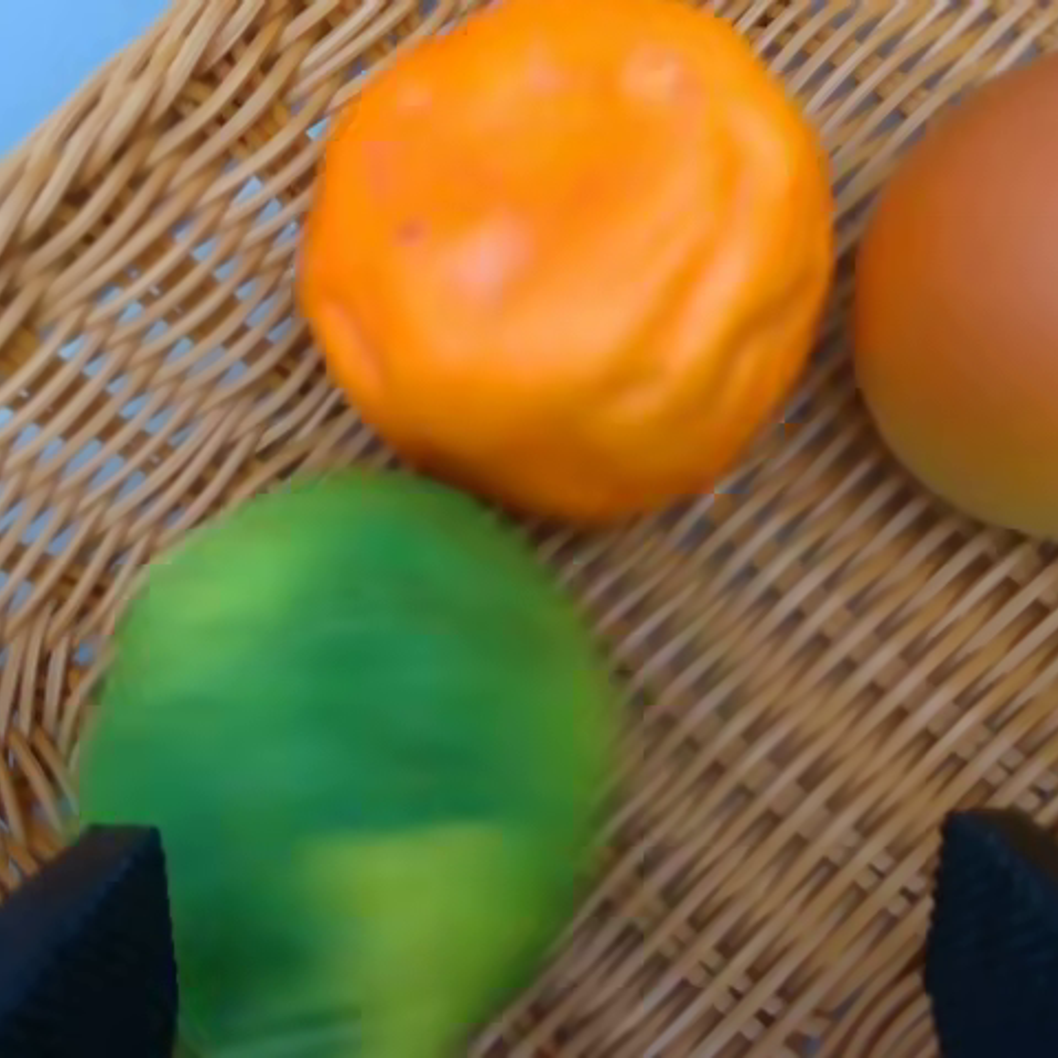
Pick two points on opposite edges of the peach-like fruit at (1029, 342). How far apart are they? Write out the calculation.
True span ≈ 5.8 cm
Endpoints: (1029, 65), (1029, 534)
Span in the image = 534 - 65 = 469 px
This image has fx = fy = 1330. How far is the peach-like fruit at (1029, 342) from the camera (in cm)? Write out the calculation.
Distance from the camera = focal length · true span / span in the image = 1330 · 5.8 / 469 = 16.4 cm
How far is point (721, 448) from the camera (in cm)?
16.9
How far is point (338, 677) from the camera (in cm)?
13.8
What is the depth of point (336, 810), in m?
0.13
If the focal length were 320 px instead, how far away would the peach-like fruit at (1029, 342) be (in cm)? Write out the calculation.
Distance from the camera = focal length · true span / span in the image = 320 · 5.8 / 469 = 4.0 cm
